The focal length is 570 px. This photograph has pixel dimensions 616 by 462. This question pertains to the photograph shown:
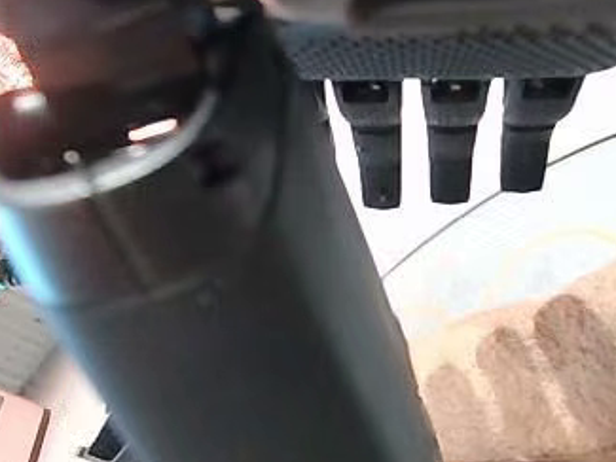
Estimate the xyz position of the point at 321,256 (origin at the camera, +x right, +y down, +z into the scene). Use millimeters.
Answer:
(2, 3, 70)

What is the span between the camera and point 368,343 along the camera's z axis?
0.259 ft

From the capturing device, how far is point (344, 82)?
0.289ft

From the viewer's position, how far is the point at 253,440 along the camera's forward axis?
7.4cm

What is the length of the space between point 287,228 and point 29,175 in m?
0.03

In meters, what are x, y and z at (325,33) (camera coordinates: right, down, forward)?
(0.002, -0.023, 0.066)

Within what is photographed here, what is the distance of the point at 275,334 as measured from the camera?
6.8cm

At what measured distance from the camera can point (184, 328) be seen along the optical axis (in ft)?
0.21

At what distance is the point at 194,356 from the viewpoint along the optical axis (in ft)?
0.22

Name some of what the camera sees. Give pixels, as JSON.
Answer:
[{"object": "cloth", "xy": [582, 368]}]

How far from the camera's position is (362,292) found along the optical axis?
0.257 feet

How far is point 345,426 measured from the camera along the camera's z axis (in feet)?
0.26

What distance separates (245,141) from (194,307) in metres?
0.02
